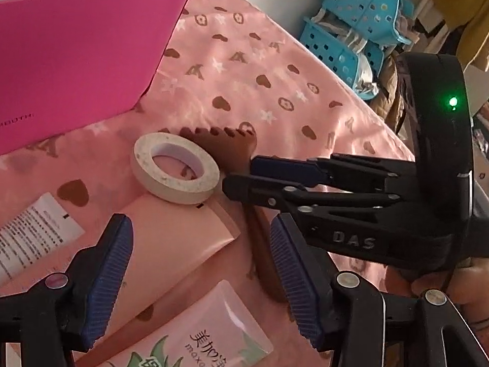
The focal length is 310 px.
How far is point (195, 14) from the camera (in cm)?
37.8
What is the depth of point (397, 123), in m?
1.09
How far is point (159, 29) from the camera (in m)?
0.18
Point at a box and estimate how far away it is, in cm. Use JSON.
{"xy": [29, 20], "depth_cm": 11.4}
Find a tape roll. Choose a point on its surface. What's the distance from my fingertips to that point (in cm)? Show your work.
Where the fingertips would meet: at (201, 221), depth ≈ 13.1 cm
Tape roll: at (181, 191), depth ≈ 18.1 cm
Forward = object depth − fingertip depth = 18.1 − 13.1 = 5.0 cm
Right of the fingertips ≈ -1.1 cm
Down from the fingertips ≈ -0.4 cm
Distance = √(forward² + right² + down²) = √(5.0² + (-1.1)² + (-0.4)²) = 5.1 cm
